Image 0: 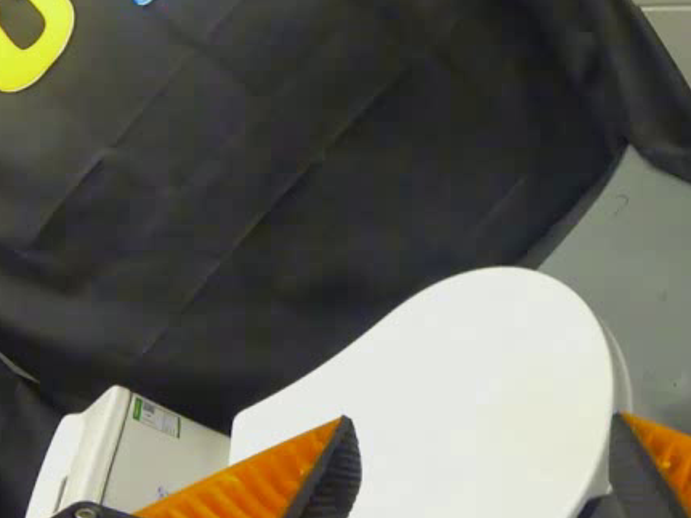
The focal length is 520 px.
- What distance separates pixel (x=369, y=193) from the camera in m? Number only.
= 1.074
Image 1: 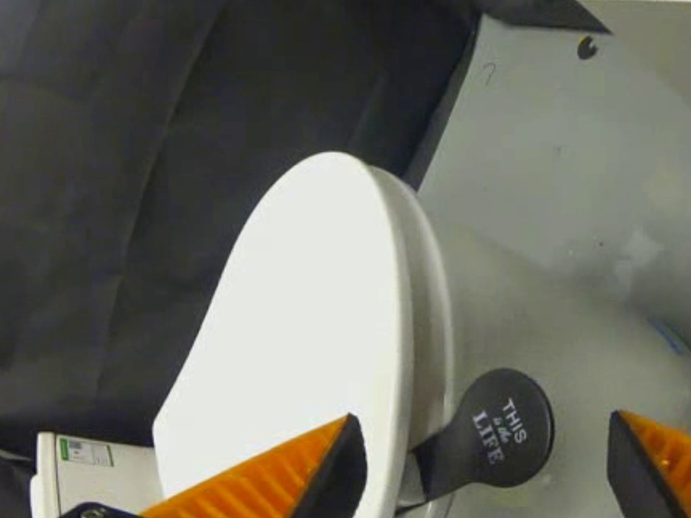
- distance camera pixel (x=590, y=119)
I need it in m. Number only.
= 0.642
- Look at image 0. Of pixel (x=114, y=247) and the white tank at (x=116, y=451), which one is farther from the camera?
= pixel (x=114, y=247)
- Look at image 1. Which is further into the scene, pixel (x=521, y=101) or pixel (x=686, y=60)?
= pixel (x=521, y=101)
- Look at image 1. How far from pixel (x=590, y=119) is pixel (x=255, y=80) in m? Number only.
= 0.619
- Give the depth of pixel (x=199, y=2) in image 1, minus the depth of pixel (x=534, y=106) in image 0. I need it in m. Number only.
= -0.183
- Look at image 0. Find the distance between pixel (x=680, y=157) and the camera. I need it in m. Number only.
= 0.860
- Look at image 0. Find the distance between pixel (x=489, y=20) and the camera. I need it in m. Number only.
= 0.973
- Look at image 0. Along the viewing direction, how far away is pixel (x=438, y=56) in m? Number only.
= 0.993
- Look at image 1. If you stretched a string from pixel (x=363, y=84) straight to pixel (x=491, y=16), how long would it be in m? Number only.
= 0.299
